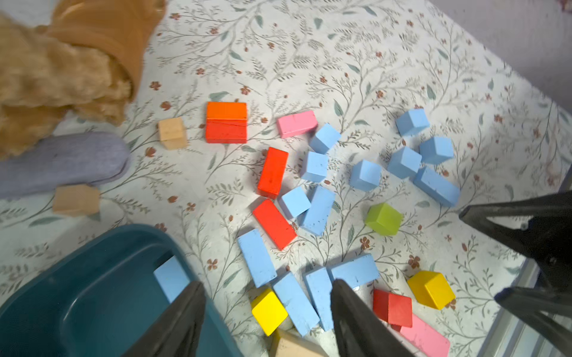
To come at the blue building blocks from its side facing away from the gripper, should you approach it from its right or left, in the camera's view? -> right
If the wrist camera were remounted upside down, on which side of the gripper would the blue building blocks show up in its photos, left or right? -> left
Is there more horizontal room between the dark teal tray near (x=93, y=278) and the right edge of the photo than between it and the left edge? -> yes
